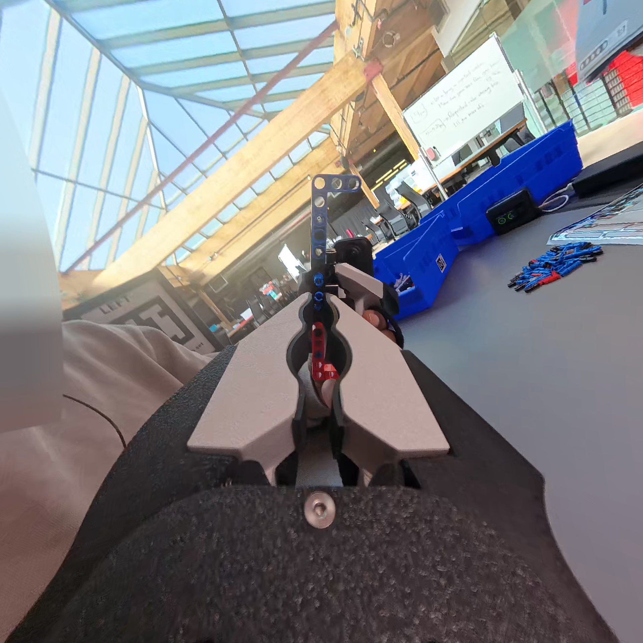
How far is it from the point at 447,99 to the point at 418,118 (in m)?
0.283

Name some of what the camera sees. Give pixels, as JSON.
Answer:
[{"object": "small blue pin", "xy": [317, 297]}]

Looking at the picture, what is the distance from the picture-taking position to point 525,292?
330 millimetres

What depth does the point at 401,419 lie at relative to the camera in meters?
0.071

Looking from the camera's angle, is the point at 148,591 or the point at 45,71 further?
the point at 45,71

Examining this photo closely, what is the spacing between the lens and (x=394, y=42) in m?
4.704

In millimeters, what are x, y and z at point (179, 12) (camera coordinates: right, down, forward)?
(-2245, -4874, 4260)

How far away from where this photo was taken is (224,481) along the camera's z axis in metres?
0.058

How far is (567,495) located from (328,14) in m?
7.196

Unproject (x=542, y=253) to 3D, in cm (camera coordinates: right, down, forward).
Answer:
(31.7, -9.8, 38.6)

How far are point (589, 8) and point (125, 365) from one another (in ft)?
2.160

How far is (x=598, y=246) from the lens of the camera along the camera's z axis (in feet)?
1.011

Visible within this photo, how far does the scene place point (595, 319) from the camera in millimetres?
233

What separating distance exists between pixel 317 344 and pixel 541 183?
707mm

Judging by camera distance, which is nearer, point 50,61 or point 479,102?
point 479,102

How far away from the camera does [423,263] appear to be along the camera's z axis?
495mm

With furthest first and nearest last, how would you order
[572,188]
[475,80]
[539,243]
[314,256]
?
[475,80], [572,188], [539,243], [314,256]

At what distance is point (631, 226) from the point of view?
29.8cm
